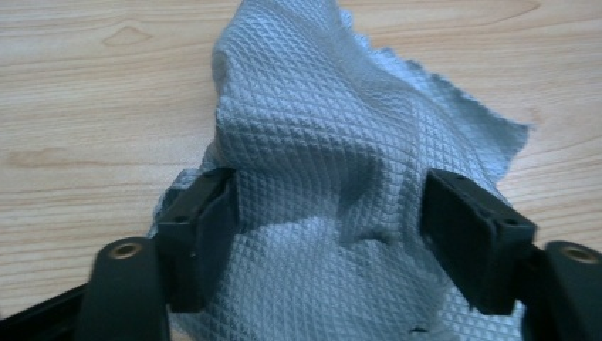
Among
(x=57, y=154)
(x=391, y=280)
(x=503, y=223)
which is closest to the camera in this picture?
(x=503, y=223)

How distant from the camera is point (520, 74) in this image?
5.45 inches

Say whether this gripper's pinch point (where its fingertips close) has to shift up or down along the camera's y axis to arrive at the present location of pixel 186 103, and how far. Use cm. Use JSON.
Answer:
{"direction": "up", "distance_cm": 3.6}

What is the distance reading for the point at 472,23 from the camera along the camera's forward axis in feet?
0.49

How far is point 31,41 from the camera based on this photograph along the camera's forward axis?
136mm

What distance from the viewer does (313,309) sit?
8.3 centimetres

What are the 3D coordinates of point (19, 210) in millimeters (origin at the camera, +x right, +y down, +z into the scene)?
(-101, 14, 110)

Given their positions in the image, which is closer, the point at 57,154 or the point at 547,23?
the point at 57,154

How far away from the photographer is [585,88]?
0.14 metres

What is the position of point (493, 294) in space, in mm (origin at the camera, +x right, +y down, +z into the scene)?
(42, 27, 67)

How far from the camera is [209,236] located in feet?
0.24

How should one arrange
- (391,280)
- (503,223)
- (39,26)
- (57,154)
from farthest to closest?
(39,26)
(57,154)
(391,280)
(503,223)

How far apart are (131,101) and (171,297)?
0.304ft

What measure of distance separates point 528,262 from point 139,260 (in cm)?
8.0

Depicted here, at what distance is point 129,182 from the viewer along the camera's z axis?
0.12 m

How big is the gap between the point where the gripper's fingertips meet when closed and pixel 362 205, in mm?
27

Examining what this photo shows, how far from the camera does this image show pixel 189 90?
130mm

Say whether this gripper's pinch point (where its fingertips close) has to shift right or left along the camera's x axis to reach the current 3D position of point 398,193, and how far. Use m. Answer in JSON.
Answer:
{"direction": "right", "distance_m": 0.018}

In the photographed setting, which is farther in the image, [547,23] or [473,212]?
[547,23]

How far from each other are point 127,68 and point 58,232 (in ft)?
0.23

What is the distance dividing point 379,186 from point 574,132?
10.5cm

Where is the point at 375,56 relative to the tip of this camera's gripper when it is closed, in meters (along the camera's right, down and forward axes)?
(0.023, -0.058, 0.022)

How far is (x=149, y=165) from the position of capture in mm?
117

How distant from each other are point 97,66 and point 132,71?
16 millimetres

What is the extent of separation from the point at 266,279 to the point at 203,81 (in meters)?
0.09

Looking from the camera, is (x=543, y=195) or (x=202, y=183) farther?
(x=543, y=195)

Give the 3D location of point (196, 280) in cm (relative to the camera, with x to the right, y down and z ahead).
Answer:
(-2.3, 2.4, 6.7)
